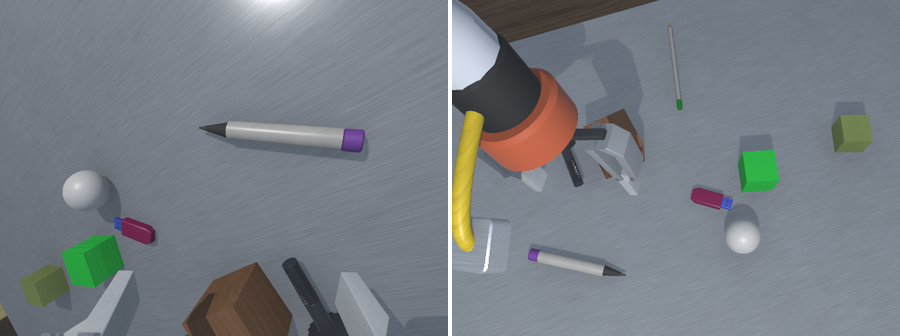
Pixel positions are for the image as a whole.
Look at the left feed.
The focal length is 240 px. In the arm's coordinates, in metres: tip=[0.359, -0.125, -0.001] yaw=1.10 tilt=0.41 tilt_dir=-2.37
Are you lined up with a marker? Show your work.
Marker: pixel (291, 135)
Where the gripper would land: (267, 230)
Gap right in the image ~ 0.016 m
Gap up in the image ~ 0.077 m
Image right, in the arm's axes = (cos(yaw), sin(yaw)) = (cos(1.10), sin(1.10)) = (0.454, 0.891)
Image up, in the arm's axes = (-sin(yaw), cos(yaw)) = (-0.891, 0.454)
Move = gap right * image right + gap up * image up = 0.016 * (0.454, 0.891) + 0.077 * (-0.891, 0.454) = (-0.061, 0.049) m
Target = tip + move = (0.359, -0.125) + (-0.061, 0.049) = (0.298, -0.076) m
Distance to move = sqrt((-0.061)**2 + 0.049**2) = 0.078 m
Lined up (within 0.02 m)? 0.078 >= 0.02, so no
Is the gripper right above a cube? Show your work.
Cube: pixel (240, 307)
Where the gripper would land: (267, 230)
Gap right in the image ~ -0.006 m
Gap up in the image ~ -0.033 m
Image right, in the arm's axes = (cos(yaw), sin(yaw)) = (cos(1.10), sin(1.10)) = (0.454, 0.891)
Image up, in the arm's axes = (-sin(yaw), cos(yaw)) = (-0.891, 0.454)
Move = gap right * image right + gap up * image up = -0.006 * (0.454, 0.891) + (-0.033) * (-0.891, 0.454) = (0.027, -0.020) m
Target = tip + move = (0.359, -0.125) + (0.027, -0.020) = (0.386, -0.145) m
Distance to move = sqrt(0.027**2 + (-0.020)**2) = 0.034 m
Lined up (within 0.02 m)? 0.034 >= 0.02, so no
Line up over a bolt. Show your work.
Bolt: pixel (314, 303)
Where the gripper would land: (267, 230)
Gap right in the image ~ 0.038 m
Gap up in the image ~ -0.037 m
Image right, in the arm's axes = (cos(yaw), sin(yaw)) = (cos(1.10), sin(1.10)) = (0.454, 0.891)
Image up, in the arm's axes = (-sin(yaw), cos(yaw)) = (-0.891, 0.454)
Move = gap right * image right + gap up * image up = 0.038 * (0.454, 0.891) + (-0.037) * (-0.891, 0.454) = (0.050, 0.017) m
Target = tip + move = (0.359, -0.125) + (0.050, 0.017) = (0.409, -0.108) m
Distance to move = sqrt(0.050**2 + 0.017**2) = 0.053 m
Lined up already (within 0.02 m)? 0.053 >= 0.02, so no
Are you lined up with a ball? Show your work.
Ball: pixel (85, 190)
Where the gripper would land: (267, 230)
Gap right in the image ~ -0.160 m
Gap up in the image ~ 0.022 m
Image right, in the arm's axes = (cos(yaw), sin(yaw)) = (cos(1.10), sin(1.10)) = (0.454, 0.891)
Image up, in the arm's axes = (-sin(yaw), cos(yaw)) = (-0.891, 0.454)
Move = gap right * image right + gap up * image up = -0.160 * (0.454, 0.891) + 0.022 * (-0.891, 0.454) = (-0.092, -0.133) m
Target = tip + move = (0.359, -0.125) + (-0.092, -0.133) = (0.267, -0.258) m
Distance to move = sqrt((-0.092)**2 + (-0.133)**2) = 0.162 m
Lined up (within 0.02 m)? 0.162 >= 0.02, so no
